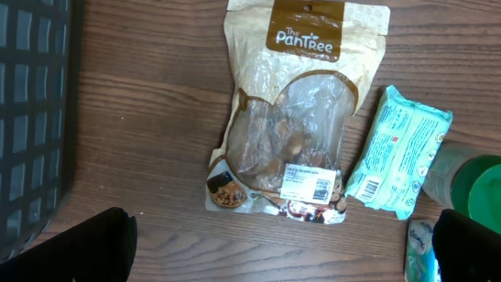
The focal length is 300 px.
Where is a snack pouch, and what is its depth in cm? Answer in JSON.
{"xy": [307, 45], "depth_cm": 27.8}
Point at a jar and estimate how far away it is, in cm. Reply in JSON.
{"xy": [480, 184], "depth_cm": 24.3}
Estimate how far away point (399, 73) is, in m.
0.314
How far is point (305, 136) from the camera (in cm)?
28.5
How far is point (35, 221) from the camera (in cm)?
24.1
